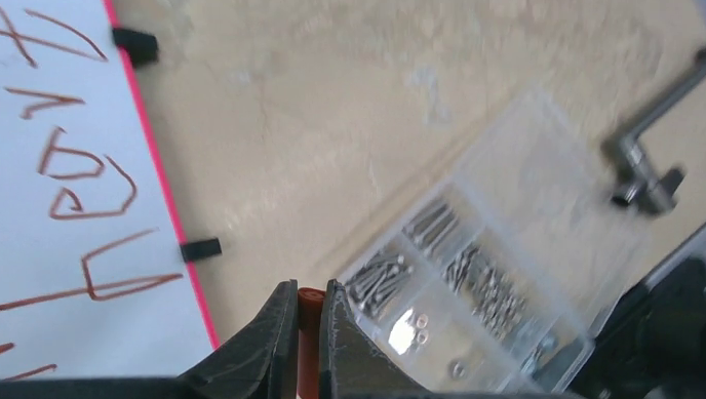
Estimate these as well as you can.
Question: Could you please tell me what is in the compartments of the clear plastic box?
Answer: Small metal hardware, such as screws, is in the compartments of the clear plastic box.

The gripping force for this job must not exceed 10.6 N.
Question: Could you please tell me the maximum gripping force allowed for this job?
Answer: 10.6 N

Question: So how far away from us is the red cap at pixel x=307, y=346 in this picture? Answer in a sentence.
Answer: The photo places the red cap at pixel x=307, y=346 at a depth of 12.3cm.

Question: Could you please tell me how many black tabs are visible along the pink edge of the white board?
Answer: There are two black tabs along the pink edge.

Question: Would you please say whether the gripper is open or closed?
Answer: The gripper is closed around a reddish-brown cylindrical object.

